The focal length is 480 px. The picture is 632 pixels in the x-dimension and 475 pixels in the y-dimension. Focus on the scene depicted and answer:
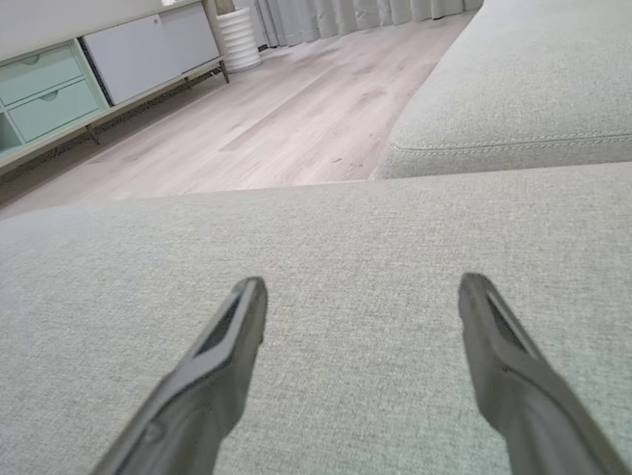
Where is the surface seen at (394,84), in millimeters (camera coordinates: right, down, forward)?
(337, -649, 2014)

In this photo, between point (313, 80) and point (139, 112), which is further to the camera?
point (139, 112)

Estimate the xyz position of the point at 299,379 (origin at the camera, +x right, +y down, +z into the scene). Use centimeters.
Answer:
(-0.6, 5.4, 18.0)

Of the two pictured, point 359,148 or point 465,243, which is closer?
point 465,243

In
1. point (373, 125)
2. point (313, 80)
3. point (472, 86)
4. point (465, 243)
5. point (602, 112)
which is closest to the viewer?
point (465, 243)

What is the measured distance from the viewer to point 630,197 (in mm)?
234

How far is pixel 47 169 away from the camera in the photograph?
2.291 metres

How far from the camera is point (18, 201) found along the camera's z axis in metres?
1.959

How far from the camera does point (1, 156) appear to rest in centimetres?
190.0

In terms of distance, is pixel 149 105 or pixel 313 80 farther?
pixel 149 105

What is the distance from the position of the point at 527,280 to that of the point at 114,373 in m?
0.185

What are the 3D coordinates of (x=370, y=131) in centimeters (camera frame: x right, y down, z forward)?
(18.5, -35.3, 158.8)

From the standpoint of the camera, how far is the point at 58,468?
179 mm

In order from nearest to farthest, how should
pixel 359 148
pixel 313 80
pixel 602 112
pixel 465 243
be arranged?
pixel 465 243, pixel 602 112, pixel 359 148, pixel 313 80

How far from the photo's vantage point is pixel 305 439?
0.510 ft

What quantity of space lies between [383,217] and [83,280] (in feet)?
0.637

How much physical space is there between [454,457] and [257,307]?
8.1 centimetres

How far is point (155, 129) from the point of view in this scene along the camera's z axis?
2408mm

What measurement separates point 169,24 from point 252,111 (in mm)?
797

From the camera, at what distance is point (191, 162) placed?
181.0 cm

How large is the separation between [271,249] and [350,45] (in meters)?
3.134

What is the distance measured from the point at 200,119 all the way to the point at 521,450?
2444 mm

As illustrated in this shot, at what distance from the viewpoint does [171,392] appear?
0.247ft
